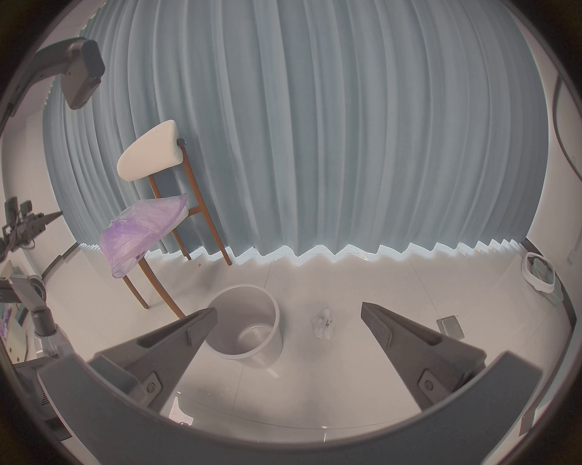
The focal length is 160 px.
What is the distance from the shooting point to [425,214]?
0.68 metres

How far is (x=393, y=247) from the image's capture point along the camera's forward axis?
811 mm

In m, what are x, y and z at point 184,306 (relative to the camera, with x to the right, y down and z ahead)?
(-0.518, 0.360, 0.637)

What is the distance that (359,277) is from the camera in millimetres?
708

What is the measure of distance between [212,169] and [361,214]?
74.6 cm

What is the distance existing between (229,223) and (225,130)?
0.48 meters

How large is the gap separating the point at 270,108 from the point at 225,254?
0.77 metres

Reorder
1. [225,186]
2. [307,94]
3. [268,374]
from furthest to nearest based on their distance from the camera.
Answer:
[225,186] > [307,94] > [268,374]

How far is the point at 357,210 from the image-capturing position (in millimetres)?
720

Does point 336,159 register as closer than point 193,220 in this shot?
Yes

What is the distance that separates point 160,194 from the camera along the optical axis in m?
0.73

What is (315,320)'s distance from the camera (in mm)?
555

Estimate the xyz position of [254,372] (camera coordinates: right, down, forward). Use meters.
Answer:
(-0.117, 0.459, 0.407)

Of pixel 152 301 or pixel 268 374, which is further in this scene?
pixel 152 301

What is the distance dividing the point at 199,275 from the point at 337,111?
104.5 cm

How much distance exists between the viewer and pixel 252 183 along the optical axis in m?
0.70

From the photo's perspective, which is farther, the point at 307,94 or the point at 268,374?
the point at 307,94

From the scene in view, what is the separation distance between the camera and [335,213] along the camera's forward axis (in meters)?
0.75

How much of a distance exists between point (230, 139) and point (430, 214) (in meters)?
1.05

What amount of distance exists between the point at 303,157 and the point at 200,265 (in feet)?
2.78

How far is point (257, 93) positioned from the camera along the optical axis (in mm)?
498

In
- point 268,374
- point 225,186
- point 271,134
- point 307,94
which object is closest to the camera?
point 268,374

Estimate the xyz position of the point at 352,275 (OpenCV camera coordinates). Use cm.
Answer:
(30.4, 20.7, 72.3)
